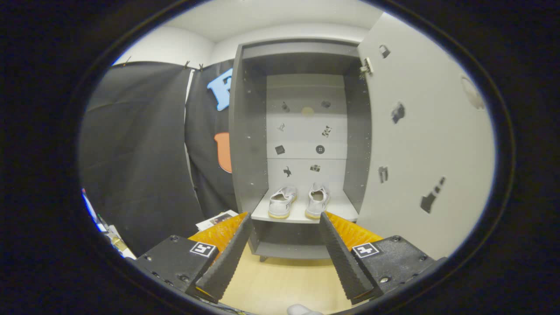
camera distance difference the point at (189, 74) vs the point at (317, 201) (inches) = 10.4
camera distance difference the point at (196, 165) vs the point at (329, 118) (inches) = 10.6
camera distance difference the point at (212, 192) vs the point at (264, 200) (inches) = 13.5
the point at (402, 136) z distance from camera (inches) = 7.3
